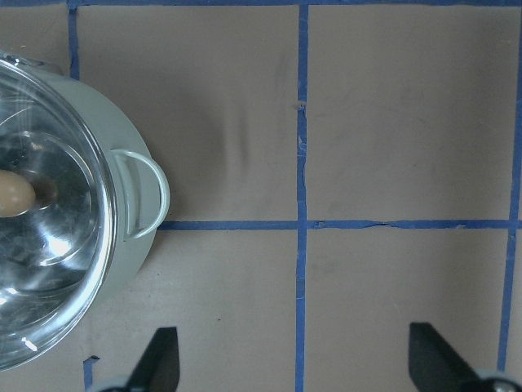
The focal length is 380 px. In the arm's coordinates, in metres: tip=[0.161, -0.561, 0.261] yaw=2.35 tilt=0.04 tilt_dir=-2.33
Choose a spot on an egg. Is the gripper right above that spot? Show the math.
Egg: pixel (17, 192)
Going straight down, the gripper lands at: (275, 237)
Offset right in the image ~ -0.229 m
Offset up in the image ~ 0.058 m
Image right, in the arm's axes = (cos(yaw), sin(yaw)) = (cos(2.35), sin(2.35)) = (-0.703, 0.711)
Image up, in the arm's axes = (-sin(yaw), cos(yaw)) = (-0.711, -0.703)
Move = offset right * image right + offset up * image up = -0.229 * (-0.703, 0.711) + 0.058 * (-0.711, -0.703) = (0.120, -0.204) m
New position = tip + move = (0.161, -0.561) + (0.120, -0.204) = (0.281, -0.765) m
Distance to move = sqrt(0.120**2 + (-0.204)**2) = 0.237 m
Lined up (within 0.02 m)? 0.237 >= 0.02, so no
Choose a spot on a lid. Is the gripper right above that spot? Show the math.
Lid: pixel (57, 204)
Going straight down, the gripper lands at: (275, 237)
Offset right in the image ~ -0.215 m
Offset up in the image ~ 0.044 m
Image right, in the arm's axes = (cos(yaw), sin(yaw)) = (cos(2.35), sin(2.35)) = (-0.703, 0.711)
Image up, in the arm's axes = (-sin(yaw), cos(yaw)) = (-0.711, -0.703)
Move = offset right * image right + offset up * image up = -0.215 * (-0.703, 0.711) + 0.044 * (-0.711, -0.703) = (0.120, -0.184) m
New position = tip + move = (0.161, -0.561) + (0.120, -0.184) = (0.281, -0.745) m
Distance to move = sqrt(0.120**2 + (-0.184)**2) = 0.220 m
Lined up (within 0.02 m)? 0.220 >= 0.02, so no
